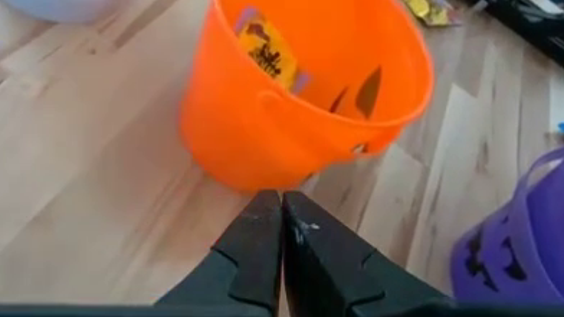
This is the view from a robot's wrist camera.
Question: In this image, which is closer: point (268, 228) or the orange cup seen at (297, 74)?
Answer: Point (268, 228).

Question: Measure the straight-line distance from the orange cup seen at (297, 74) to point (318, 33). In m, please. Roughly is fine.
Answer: 0.04 meters.

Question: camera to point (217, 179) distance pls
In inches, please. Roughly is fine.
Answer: 12 inches.

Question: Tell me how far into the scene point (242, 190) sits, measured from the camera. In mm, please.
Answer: 321 millimeters.

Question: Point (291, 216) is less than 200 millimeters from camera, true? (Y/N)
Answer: Y.

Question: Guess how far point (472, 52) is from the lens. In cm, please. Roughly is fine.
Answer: 57 centimeters.

